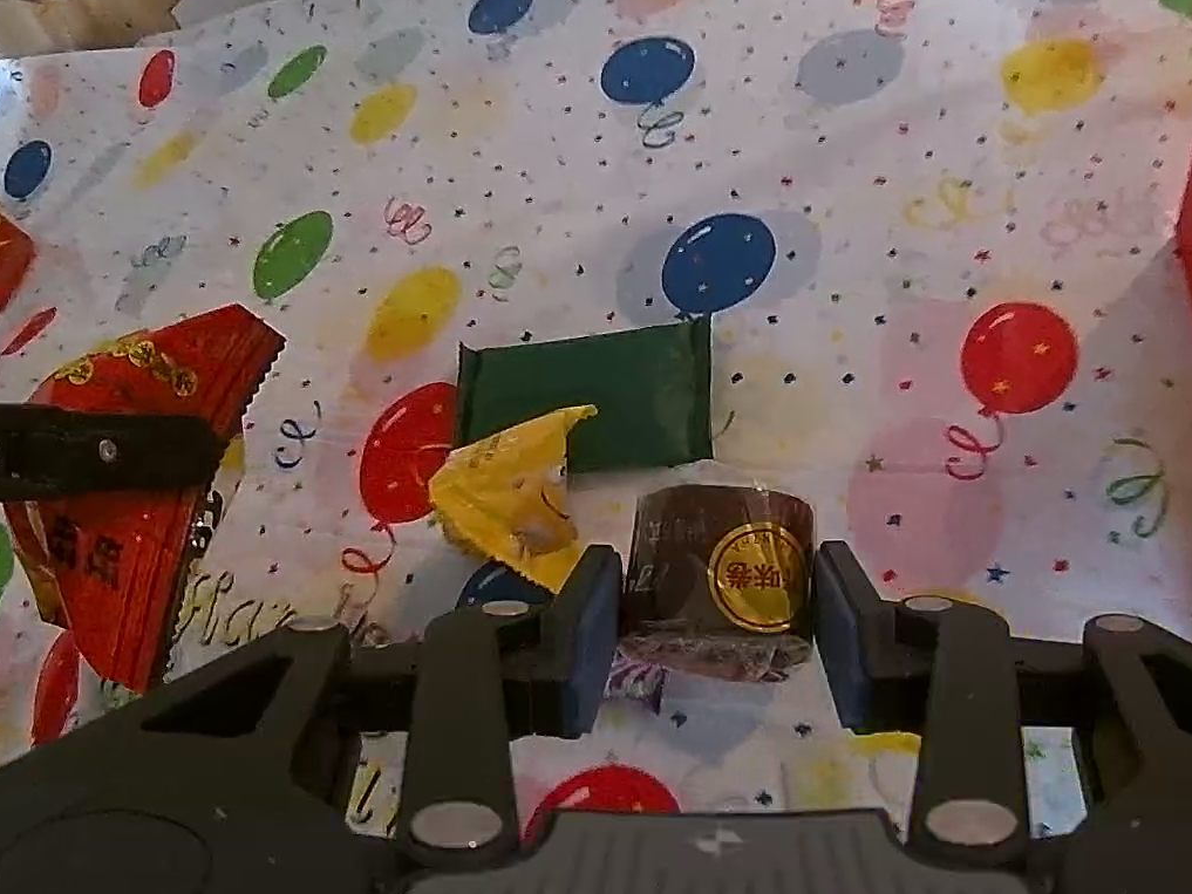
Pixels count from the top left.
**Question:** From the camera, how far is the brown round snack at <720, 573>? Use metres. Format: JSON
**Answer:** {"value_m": 0.13}

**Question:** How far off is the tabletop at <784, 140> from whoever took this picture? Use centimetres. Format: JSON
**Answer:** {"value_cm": 33}

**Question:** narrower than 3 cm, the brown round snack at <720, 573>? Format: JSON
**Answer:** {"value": true}

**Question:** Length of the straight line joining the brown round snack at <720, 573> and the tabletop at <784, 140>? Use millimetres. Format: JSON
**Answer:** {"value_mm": 231}

